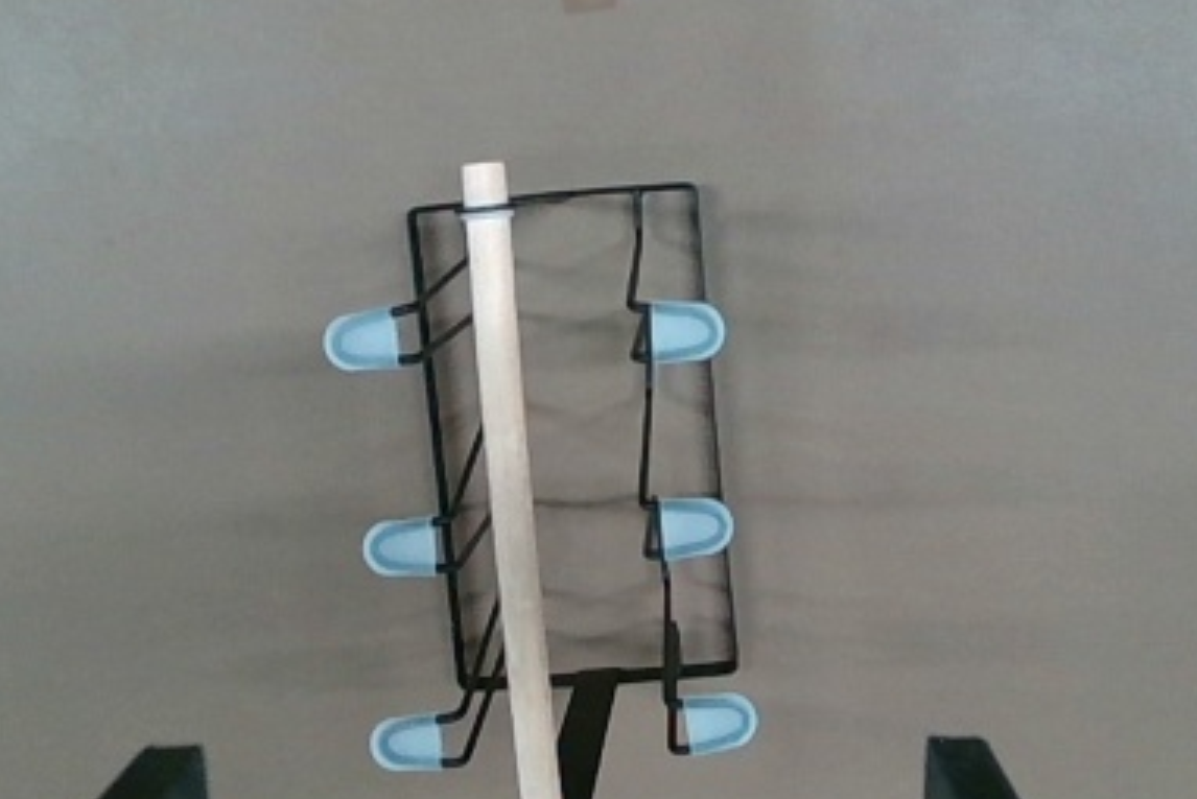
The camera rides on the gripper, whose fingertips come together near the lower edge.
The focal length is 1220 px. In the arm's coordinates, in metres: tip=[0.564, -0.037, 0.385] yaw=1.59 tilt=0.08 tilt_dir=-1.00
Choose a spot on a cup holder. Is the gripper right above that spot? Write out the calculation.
Cup holder: pixel (697, 527)
Spot straight below the gripper: (682, 330)
Offset right in the image ≈ 0.009 m
Offset up in the image ≈ -0.045 m
Image right, in the arm's axes = (cos(yaw), sin(yaw)) = (cos(1.59), sin(1.59)) = (-0.019, 1.000)
Image up, in the arm's axes = (-sin(yaw), cos(yaw)) = (-1.000, -0.019)
Move = offset right * image right + offset up * image up = 0.009 * (-0.019, 1.000) + (-0.045) * (-1.000, -0.019) = (0.045, 0.010) m
Goal = tip + move = (0.564, -0.037) + (0.045, 0.010) = (0.609, -0.027) m
Distance to move = sqrt(0.045^2 + 0.010^2) = 0.046 m
Lined up (within 0.02 m)? 0.046 >= 0.02, so no
